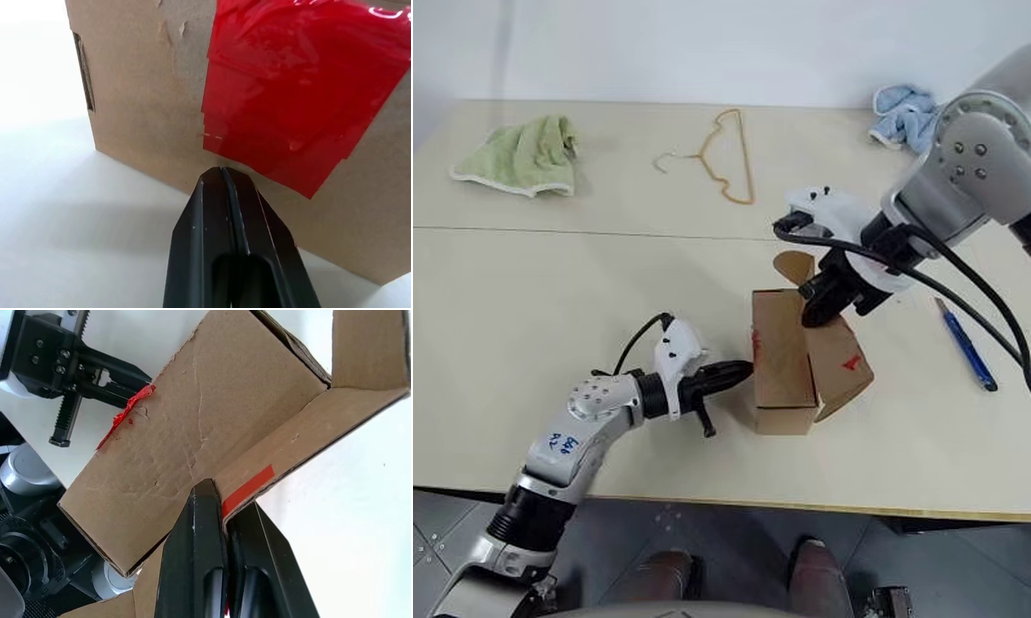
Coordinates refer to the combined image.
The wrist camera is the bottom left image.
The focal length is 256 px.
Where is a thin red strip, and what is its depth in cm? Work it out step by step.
Pixel: (247, 488)
Opposite edges: (222, 510), (272, 468)
Apparent size = sqrt((272 - 222)**2 + (510 - 468)**2) = 65 px
Actual size ~ 1.7 cm
Depth = focal length * actual size / apparent size = 256 * 1.7 / 65 = 6.7 cm
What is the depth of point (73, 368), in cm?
16.1
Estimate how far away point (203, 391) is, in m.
0.105
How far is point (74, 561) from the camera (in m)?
0.351
